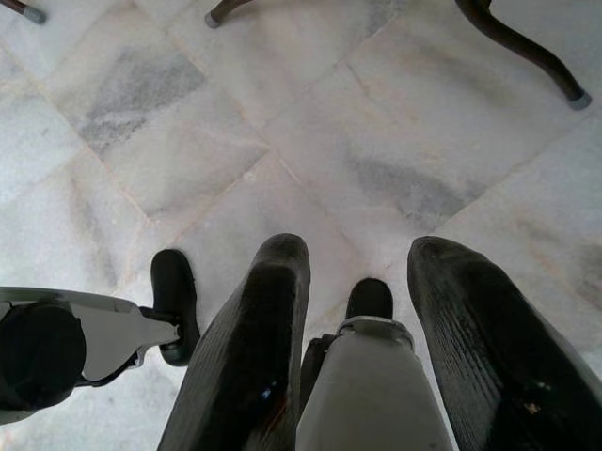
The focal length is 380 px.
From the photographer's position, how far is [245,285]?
0.238 ft

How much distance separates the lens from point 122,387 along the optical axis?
2.163 ft

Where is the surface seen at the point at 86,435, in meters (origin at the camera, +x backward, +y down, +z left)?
(-0.658, 0.379, 0.378)

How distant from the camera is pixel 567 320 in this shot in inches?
22.62

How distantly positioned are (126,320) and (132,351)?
0.133 feet

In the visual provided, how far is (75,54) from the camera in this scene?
0.740 m

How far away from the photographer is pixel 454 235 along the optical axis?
605 millimetres

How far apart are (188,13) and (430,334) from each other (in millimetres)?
783

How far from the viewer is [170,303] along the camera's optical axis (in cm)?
62.5

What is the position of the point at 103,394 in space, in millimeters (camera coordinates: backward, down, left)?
(-664, 310, 350)

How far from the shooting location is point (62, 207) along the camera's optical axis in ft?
2.336

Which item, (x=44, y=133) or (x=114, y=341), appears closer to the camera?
(x=114, y=341)

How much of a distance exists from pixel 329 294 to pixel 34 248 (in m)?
0.566

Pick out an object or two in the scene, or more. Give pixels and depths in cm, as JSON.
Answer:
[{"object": "marble floor", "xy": [330, 142], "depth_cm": 64.5}]

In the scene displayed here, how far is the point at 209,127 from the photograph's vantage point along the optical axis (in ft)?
2.227

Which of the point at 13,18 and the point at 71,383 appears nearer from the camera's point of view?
the point at 71,383

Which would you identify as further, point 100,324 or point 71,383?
point 100,324

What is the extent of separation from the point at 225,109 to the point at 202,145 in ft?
0.249
